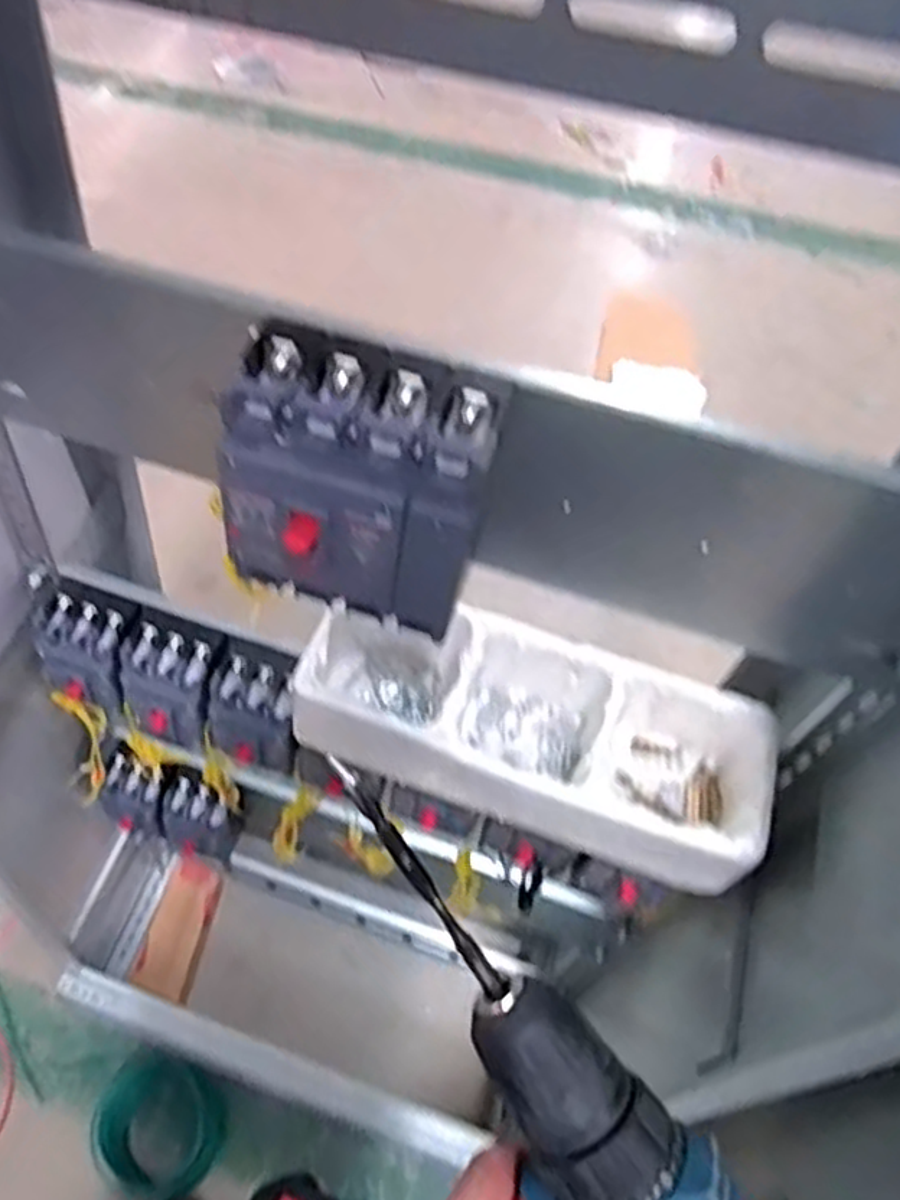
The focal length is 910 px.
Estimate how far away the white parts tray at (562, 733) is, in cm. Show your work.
Opposite edges: (300, 657), (773, 813)
True size ≈ 38.0 cm
Apparent size = √((773 − 300)² + (813 − 657)²) = 498 px
Distance from the camera = focal length × true size / apparent size = 910 × 38.0 / 498 = 69.4 cm
